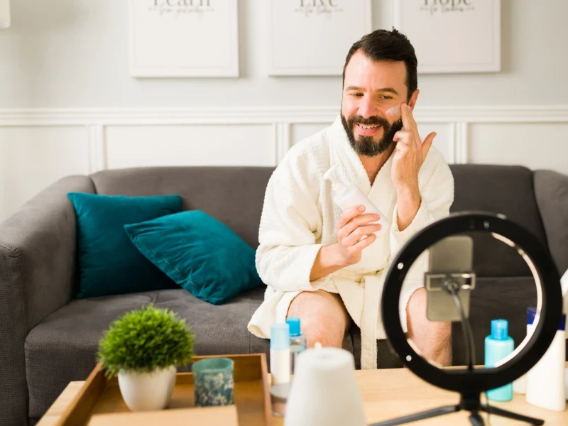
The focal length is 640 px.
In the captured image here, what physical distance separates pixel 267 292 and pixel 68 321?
1.87 feet

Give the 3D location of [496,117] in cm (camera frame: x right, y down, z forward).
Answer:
(91, -41, 271)

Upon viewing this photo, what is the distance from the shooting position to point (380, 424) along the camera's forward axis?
3.38 feet

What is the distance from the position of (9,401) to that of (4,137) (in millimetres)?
1323

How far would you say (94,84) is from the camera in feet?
8.79

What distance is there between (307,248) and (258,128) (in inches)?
43.8

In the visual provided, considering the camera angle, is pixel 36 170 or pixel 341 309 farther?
pixel 36 170

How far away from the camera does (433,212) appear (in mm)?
1853

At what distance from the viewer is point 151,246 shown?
208 cm

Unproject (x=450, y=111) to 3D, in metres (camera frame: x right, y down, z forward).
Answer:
(0.71, -0.43, 2.70)

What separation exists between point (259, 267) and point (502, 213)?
1.07 metres

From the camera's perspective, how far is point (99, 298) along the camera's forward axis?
6.85 feet

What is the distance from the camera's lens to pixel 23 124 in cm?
268

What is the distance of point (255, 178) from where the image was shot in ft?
8.08

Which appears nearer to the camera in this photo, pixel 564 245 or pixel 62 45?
pixel 564 245

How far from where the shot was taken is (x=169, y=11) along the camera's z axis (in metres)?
2.63

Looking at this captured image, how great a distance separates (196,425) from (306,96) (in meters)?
1.95

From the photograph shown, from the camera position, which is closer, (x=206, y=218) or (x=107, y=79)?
(x=206, y=218)

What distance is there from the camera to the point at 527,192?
2.47 meters

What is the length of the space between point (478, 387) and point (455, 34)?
2030 mm

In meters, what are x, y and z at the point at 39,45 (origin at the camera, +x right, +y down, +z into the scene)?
(-1.02, -0.69, 2.66)

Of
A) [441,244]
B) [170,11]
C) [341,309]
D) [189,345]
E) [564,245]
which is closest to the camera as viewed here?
[441,244]

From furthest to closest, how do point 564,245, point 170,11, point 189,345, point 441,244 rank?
point 170,11 → point 564,245 → point 189,345 → point 441,244
